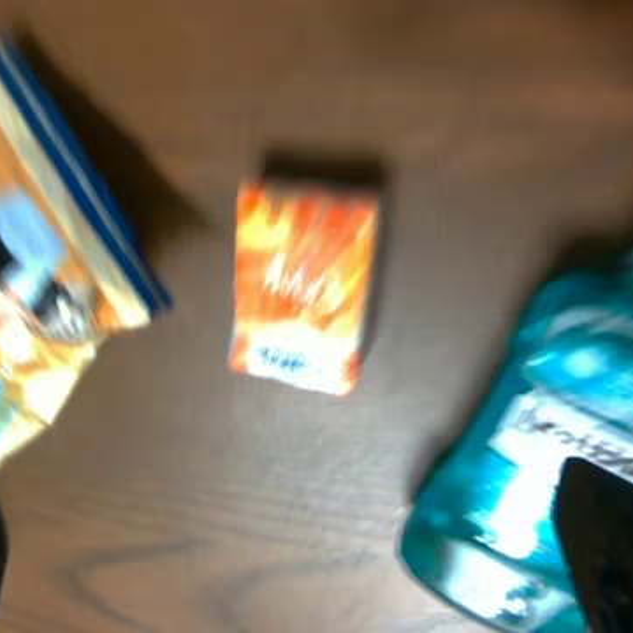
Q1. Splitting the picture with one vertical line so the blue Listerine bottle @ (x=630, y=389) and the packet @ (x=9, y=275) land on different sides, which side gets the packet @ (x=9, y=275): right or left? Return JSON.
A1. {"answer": "left"}

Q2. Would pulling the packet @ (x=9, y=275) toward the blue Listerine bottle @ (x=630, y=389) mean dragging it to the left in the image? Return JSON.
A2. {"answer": "no"}

